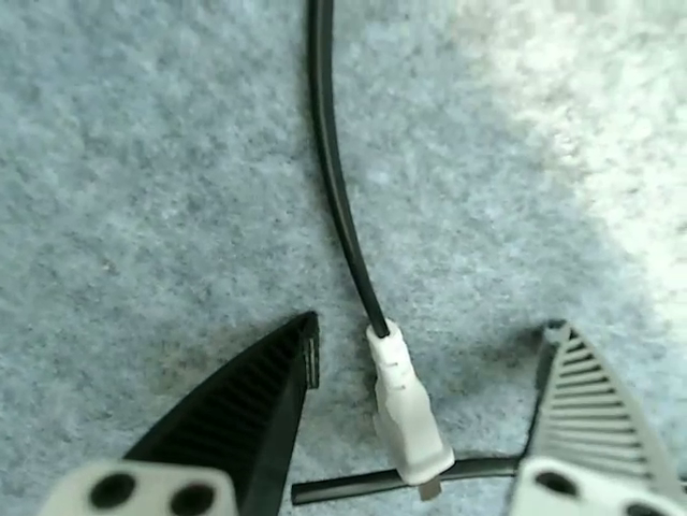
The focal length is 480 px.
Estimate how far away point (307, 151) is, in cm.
9.7
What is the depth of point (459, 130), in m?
0.091
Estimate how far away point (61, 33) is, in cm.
8.9
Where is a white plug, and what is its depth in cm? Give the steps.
Pixel: (405, 403)
Edge pixels: (366, 329), (430, 479)
Span in pixels = sqrt((430 - 366)^2 + (479 - 329)^2) = 163 px
Physical span ≈ 4.0 cm
Distance = focal length * physical span / span in pixels = 480 * 4.0 / 163 = 11.8 cm
